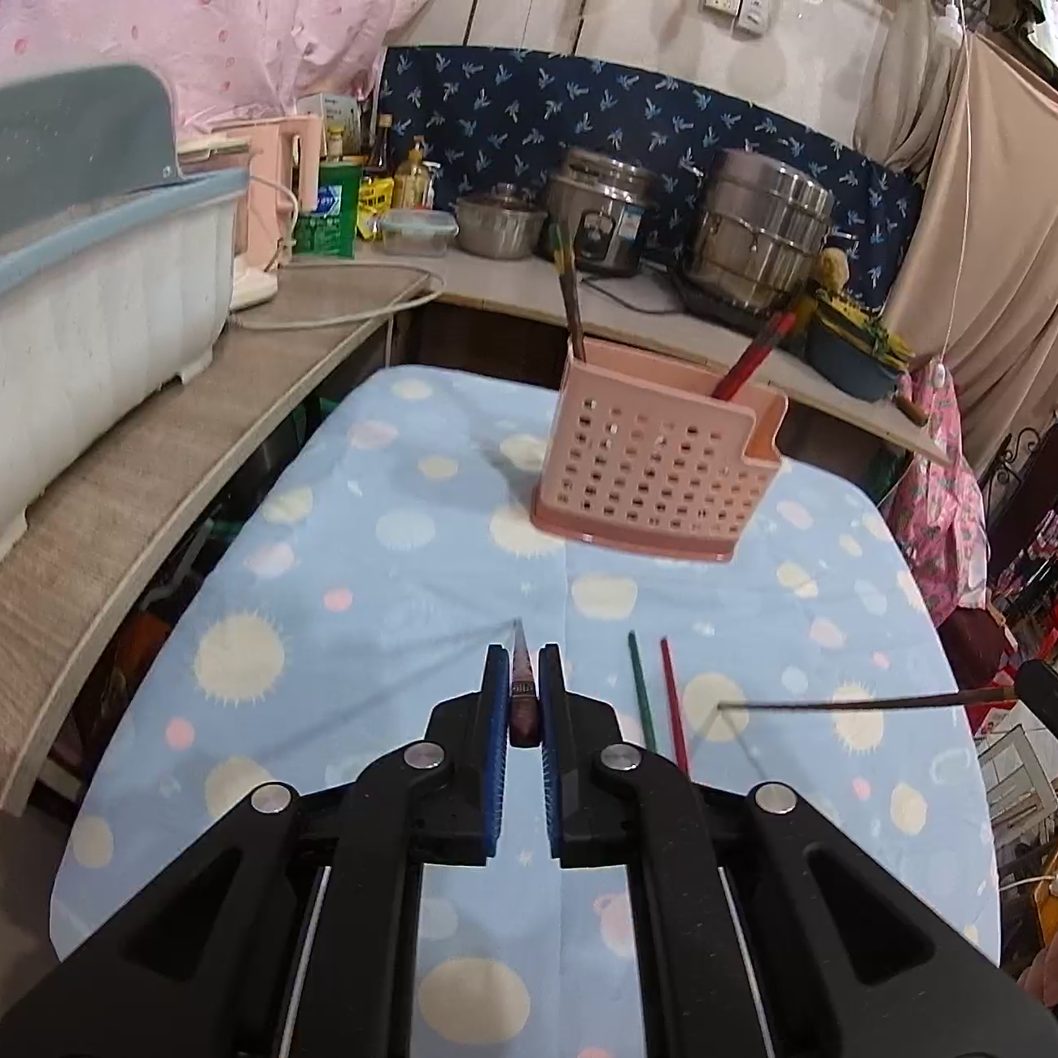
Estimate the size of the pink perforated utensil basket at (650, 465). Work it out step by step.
Real size ≈ 16.0 cm
Edges: (639, 552), (686, 362)
Apparent size = √((686 - 639)² + (552 - 362)²) = 196 px
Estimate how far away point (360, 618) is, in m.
0.314
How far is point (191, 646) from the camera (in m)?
0.267
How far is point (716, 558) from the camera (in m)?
0.419
